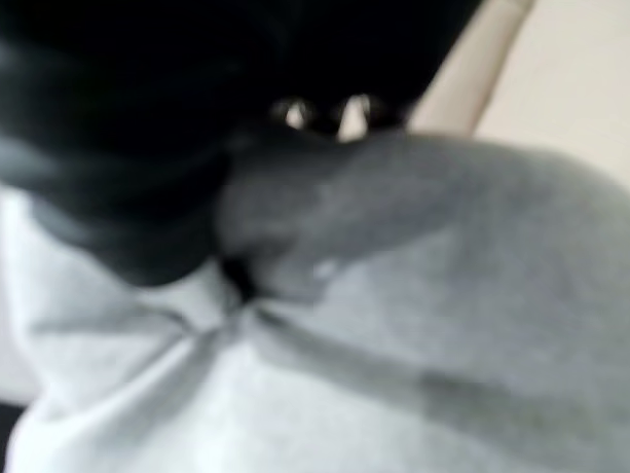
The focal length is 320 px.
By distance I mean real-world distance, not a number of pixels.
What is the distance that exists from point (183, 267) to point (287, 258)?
2.5cm

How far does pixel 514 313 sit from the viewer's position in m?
0.076

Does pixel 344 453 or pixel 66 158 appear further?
pixel 344 453

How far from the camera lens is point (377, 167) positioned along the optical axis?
3.04 inches

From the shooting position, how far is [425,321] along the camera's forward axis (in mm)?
77

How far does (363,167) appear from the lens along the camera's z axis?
0.254 feet

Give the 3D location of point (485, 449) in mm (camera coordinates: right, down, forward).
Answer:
(38, 47, 72)

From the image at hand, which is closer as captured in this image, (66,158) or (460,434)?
(66,158)

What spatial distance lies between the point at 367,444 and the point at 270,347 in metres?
0.032

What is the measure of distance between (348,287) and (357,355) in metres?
0.018

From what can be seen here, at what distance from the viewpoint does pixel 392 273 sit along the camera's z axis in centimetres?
7.7

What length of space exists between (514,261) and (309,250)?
4.7cm

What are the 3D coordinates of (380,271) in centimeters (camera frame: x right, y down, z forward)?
(1.6, 0.8, 7.8)

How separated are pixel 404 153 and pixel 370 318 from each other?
0.040 m

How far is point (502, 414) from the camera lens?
76 mm

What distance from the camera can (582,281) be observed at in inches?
2.99

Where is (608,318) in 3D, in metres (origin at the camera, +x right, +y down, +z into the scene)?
(0.065, 0.018, 0.074)

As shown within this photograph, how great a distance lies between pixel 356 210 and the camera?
7.7 centimetres

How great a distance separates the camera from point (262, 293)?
0.086m

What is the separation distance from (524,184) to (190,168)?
7.5 centimetres
